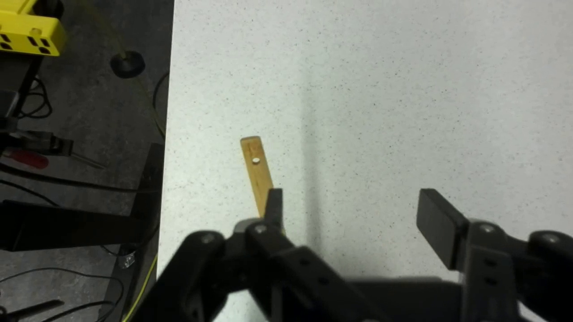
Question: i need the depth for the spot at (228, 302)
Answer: 33.3 cm from the camera.

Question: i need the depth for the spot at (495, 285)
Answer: 8.4 cm from the camera.

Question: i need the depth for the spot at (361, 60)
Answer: 42.1 cm from the camera.

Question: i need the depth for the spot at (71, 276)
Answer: 103.8 cm from the camera.

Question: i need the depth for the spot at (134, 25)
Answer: 133.8 cm from the camera.

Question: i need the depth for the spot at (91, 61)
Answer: 126.6 cm from the camera.

